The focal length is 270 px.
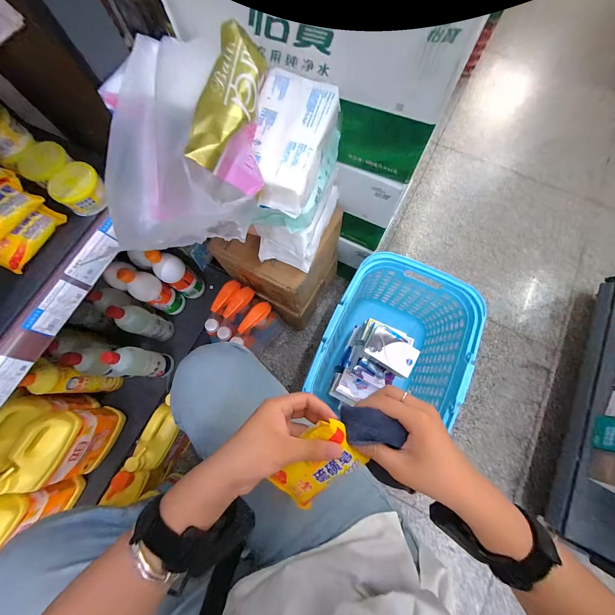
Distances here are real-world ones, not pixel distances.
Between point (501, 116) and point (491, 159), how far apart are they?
0.260m

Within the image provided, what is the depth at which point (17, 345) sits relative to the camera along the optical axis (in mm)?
385

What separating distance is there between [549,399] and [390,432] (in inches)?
33.43

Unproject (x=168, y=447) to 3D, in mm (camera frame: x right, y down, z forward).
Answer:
(-338, 339, 657)

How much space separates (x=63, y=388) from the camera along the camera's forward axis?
0.581m

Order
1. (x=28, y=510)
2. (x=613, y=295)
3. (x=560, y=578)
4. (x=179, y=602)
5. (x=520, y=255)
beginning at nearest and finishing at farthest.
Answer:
(x=560, y=578) → (x=179, y=602) → (x=28, y=510) → (x=613, y=295) → (x=520, y=255)

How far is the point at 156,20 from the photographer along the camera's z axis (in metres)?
0.382

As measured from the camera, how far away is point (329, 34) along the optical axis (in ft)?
1.008

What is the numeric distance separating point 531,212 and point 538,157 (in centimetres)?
30.6

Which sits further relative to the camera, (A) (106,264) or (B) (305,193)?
(A) (106,264)

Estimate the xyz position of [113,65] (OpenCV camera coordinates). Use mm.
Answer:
(-253, -314, 353)

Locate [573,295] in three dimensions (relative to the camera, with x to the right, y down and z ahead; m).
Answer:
(0.892, -0.039, 0.907)

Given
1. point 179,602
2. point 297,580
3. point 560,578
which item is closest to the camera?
point 560,578

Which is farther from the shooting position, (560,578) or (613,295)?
(613,295)

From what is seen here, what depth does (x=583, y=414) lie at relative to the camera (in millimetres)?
720

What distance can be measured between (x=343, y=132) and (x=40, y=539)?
2.483ft

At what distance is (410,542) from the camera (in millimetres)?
392

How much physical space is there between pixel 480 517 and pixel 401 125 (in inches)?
18.29

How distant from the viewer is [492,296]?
921mm

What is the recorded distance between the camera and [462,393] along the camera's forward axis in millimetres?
562

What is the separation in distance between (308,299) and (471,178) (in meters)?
0.893

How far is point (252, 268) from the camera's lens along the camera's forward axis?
57.5 cm

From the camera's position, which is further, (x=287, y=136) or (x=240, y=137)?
(x=287, y=136)
